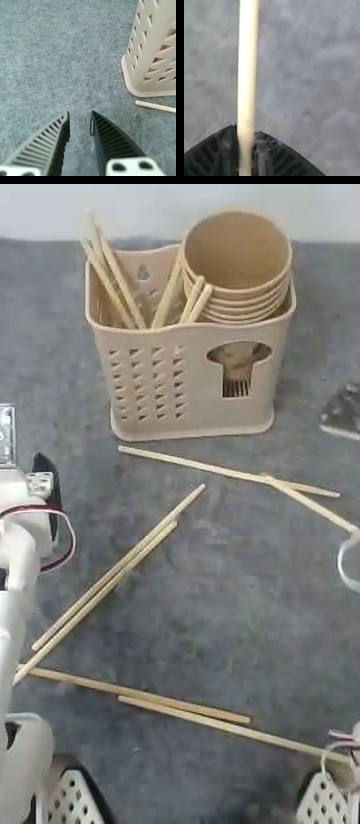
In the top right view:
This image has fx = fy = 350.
Query: Which one is less deep in the scene, point column 261, row 73 or the chopstick near column 249, row 15?
[1] point column 261, row 73 [2] the chopstick near column 249, row 15
Result: [2] the chopstick near column 249, row 15
Query: Depth-wise, point column 241, row 130 or point column 279, row 67: which comes first?
[1] point column 279, row 67 [2] point column 241, row 130
Result: [2] point column 241, row 130
Query: Who's farther from the camera here, point column 345, row 15 or point column 268, row 165?
[1] point column 268, row 165 [2] point column 345, row 15
Result: [2] point column 345, row 15
Query: How much distance lies between the chopstick near column 249, row 15 and point column 241, row 130, point to point?
[1] 23 mm [2] 78 mm [3] 42 mm
Result: [3] 42 mm
Query: From this vantage point, how far off is point column 214, row 19?
[1] 2008 mm [2] 929 mm [3] 199 mm [4] 430 mm
Result: [3] 199 mm
Query: Depth of point column 243, row 23 from the viewer?
[1] 118 mm [2] 205 mm
Result: [1] 118 mm
Query: Distance from point column 279, row 67 to point column 345, row 15?
[1] 99 mm [2] 199 mm [3] 49 mm
Result: [3] 49 mm
